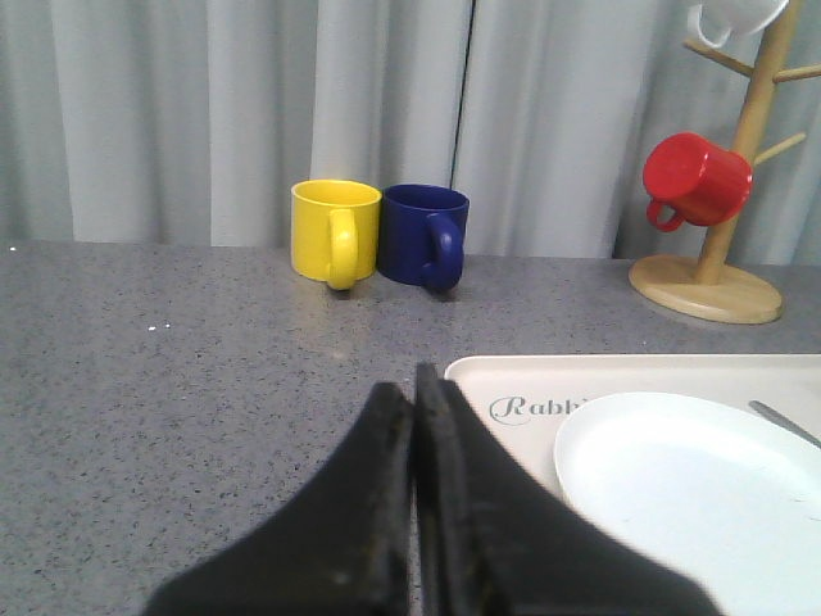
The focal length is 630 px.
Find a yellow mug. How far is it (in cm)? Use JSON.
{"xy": [335, 212], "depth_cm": 57.6}
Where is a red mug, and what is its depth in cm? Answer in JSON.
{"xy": [697, 179], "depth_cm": 55.5}
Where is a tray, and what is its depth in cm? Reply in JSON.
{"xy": [522, 397], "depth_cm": 45.7}
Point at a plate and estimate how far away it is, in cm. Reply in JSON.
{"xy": [699, 484], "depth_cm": 38.7}
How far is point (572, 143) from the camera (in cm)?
68.1
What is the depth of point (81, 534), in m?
0.314
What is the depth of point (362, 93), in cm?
63.6
